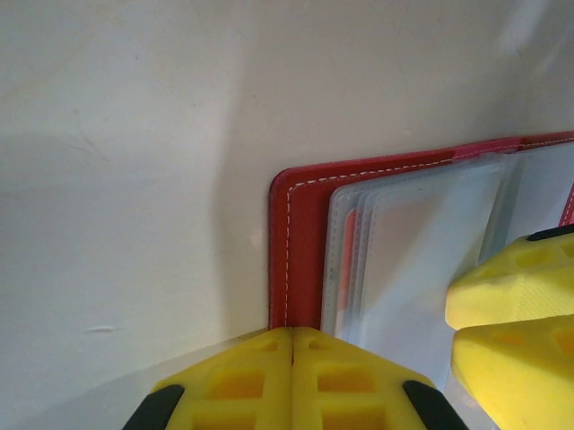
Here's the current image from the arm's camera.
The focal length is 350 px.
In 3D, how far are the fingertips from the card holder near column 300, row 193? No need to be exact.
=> 4cm
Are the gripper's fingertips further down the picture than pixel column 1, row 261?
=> yes
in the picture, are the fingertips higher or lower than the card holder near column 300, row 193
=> lower
